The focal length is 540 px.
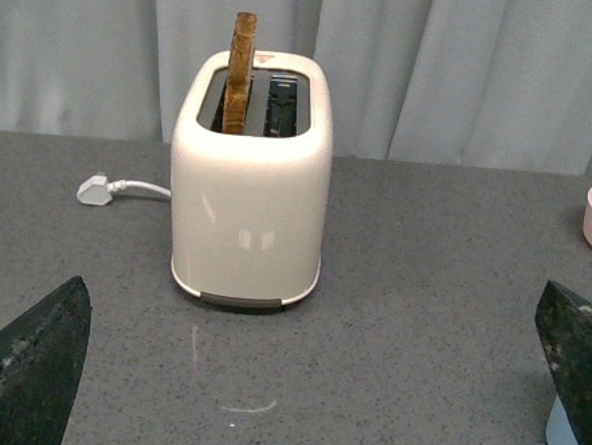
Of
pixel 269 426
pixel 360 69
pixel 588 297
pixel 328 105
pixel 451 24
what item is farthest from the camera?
pixel 360 69

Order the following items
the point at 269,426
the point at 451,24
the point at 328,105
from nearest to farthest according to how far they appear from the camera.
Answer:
the point at 269,426
the point at 328,105
the point at 451,24

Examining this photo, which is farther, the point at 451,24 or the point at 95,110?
the point at 95,110

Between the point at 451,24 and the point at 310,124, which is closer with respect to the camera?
the point at 310,124

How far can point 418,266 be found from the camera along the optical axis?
557 millimetres

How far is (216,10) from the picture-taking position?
61.8 cm

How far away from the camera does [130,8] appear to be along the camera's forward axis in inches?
24.52

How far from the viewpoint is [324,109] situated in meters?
0.456

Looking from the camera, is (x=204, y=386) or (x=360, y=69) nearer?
(x=204, y=386)

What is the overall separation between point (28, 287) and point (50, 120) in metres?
0.326

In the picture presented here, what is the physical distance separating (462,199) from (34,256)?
49.1 cm

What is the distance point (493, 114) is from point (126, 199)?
1.538 feet

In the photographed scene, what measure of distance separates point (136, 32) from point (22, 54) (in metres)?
0.163

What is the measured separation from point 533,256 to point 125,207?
44.7 centimetres

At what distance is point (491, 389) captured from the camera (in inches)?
17.45

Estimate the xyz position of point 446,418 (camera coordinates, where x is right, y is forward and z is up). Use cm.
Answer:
(11.3, 41.7, -14.8)

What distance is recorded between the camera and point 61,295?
88 mm

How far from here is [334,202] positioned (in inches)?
25.12

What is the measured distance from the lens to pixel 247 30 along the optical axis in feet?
1.294

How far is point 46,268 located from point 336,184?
1.137 ft

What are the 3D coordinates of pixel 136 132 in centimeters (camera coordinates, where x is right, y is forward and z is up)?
(-22.0, 72.0, 12.4)

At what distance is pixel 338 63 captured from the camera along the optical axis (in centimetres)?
64.9

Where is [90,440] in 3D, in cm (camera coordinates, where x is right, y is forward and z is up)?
(-14.3, 37.0, -15.2)
